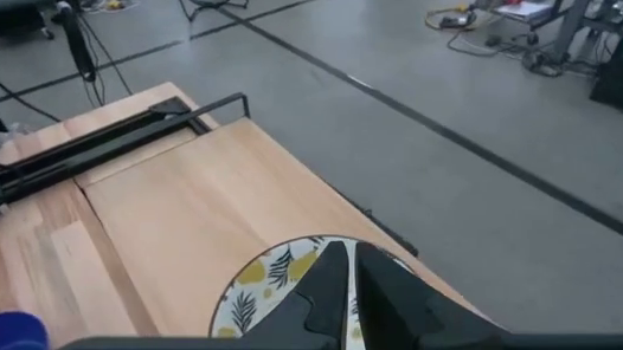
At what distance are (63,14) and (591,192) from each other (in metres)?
2.151

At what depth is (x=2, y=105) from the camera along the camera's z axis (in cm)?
231.0

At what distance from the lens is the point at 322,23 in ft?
10.091

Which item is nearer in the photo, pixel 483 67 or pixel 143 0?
pixel 483 67

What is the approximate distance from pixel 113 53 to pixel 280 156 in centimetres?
285.1

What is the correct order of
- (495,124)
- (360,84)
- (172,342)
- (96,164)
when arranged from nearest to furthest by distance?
(172,342)
(96,164)
(495,124)
(360,84)

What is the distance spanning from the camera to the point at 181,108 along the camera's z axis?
71.4 cm

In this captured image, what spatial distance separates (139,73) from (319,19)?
145.4 centimetres

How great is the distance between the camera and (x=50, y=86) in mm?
2471

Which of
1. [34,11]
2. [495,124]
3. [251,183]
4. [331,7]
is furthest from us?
[331,7]

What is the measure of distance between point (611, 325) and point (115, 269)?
1.517m

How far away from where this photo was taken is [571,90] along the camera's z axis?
2.314m

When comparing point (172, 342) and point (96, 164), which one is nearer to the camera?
point (172, 342)

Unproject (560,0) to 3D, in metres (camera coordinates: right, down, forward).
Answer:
(1.644, -1.150, 2.547)

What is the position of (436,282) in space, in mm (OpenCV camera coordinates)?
(99, 85, 302)

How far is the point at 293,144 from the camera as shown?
6.479ft

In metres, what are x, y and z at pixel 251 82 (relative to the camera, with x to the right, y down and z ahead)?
(-0.375, -0.583, 2.446)

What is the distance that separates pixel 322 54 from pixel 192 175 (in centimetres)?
244.8

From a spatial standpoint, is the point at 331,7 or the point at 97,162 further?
the point at 331,7

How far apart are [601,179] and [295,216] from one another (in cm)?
195.1

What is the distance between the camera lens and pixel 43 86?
8.122ft

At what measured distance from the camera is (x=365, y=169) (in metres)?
1.830

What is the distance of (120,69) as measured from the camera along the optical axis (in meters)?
2.611
